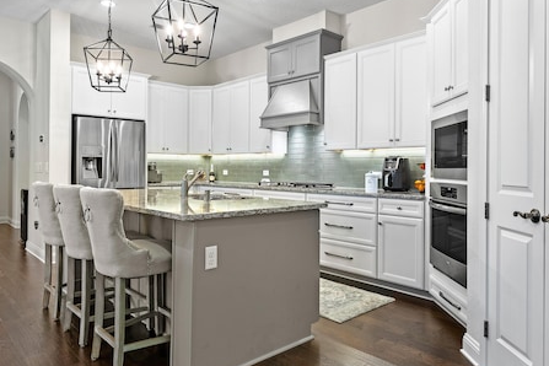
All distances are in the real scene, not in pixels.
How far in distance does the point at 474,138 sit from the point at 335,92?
2.47m

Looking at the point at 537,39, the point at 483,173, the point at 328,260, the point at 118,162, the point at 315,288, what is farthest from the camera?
the point at 118,162

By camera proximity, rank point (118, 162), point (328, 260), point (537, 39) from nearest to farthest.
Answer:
point (537, 39) → point (328, 260) → point (118, 162)

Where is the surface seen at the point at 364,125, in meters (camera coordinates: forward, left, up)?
(4.57, -0.98, 0.63)

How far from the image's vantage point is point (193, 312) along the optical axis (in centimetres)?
220

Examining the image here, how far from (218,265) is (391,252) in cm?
219

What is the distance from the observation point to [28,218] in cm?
560

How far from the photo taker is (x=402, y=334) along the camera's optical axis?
3.00 m

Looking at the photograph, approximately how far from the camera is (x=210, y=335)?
2.27m

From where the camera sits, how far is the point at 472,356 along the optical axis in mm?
2588

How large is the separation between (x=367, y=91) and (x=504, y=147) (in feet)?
7.89

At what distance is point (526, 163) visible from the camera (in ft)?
6.78

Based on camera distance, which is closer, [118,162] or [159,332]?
[159,332]

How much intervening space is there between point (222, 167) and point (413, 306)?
13.5 feet

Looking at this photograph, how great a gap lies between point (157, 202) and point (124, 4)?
3.10 m

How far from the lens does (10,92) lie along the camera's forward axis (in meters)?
8.07

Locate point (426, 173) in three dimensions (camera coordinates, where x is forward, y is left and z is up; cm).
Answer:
(370, -133, 8)

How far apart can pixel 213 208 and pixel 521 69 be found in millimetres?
1782

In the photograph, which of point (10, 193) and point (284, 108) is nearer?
point (284, 108)

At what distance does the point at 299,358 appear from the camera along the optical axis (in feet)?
8.51

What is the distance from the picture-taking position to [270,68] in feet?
18.1

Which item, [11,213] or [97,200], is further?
[11,213]

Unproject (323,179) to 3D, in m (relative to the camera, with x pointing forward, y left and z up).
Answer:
(5.37, -0.62, 0.04)
